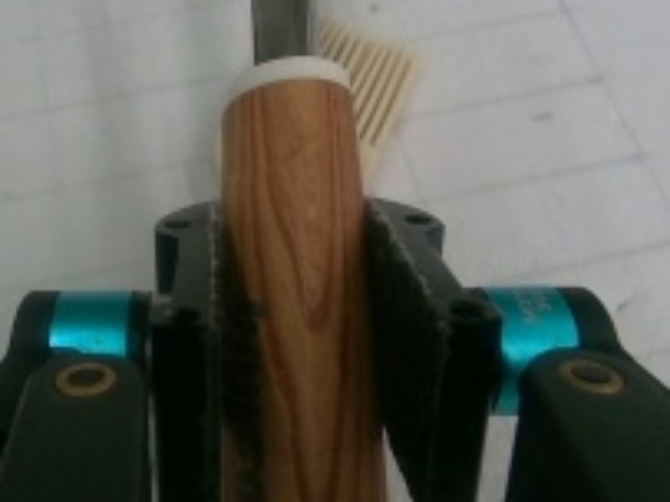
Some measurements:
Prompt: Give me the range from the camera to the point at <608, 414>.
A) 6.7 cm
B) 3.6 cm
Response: A

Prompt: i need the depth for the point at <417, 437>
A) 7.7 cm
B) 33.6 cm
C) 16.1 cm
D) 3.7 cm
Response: A

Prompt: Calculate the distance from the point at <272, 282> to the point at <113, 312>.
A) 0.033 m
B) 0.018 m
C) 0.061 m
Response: B

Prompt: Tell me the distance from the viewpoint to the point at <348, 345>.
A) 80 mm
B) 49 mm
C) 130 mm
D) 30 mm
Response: A

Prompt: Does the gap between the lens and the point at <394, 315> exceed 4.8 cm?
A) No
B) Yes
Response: B

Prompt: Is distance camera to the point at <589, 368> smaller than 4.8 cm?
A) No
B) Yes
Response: A

